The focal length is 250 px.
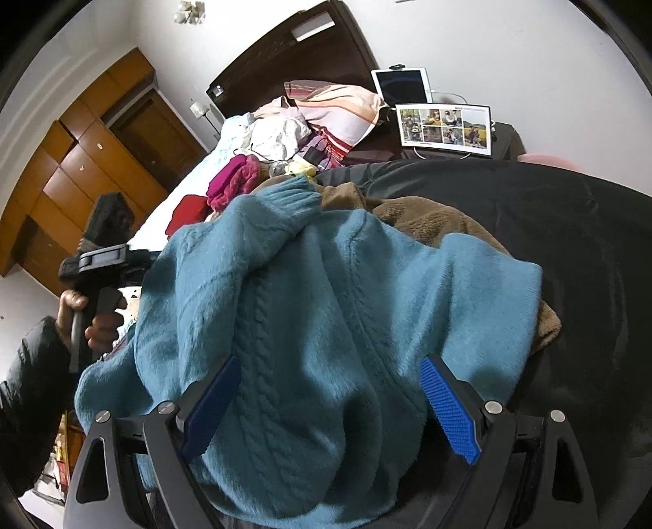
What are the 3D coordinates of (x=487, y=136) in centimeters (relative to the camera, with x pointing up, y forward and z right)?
(38.7, 46.6, 40.7)

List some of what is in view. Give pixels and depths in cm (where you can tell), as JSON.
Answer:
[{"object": "fuzzy teal-blue cable-knit sweater", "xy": [326, 309]}, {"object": "photo collage card", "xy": [444, 127], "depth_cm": 53.9}, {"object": "white tablet", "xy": [403, 87], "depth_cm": 59.2}, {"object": "black cloth", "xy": [570, 244]}]

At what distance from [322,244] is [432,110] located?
0.63 m

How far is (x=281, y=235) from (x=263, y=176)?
0.82 meters

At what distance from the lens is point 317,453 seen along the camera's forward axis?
105 mm

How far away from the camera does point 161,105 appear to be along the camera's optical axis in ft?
7.55

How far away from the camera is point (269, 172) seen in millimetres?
919

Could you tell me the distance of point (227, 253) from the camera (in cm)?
14.4

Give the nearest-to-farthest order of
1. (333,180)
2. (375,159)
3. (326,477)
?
1. (326,477)
2. (333,180)
3. (375,159)

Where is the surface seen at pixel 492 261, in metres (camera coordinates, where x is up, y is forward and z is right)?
(0.018, 0.159, 0.122)

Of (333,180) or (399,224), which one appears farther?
(333,180)

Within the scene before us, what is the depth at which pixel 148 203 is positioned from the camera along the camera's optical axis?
2.40 metres

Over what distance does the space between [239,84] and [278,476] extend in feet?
6.92

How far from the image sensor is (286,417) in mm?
114

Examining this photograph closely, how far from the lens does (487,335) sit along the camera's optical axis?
140 mm

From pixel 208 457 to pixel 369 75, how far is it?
1.17m

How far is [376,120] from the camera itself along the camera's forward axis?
2.416ft

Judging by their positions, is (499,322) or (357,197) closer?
(499,322)
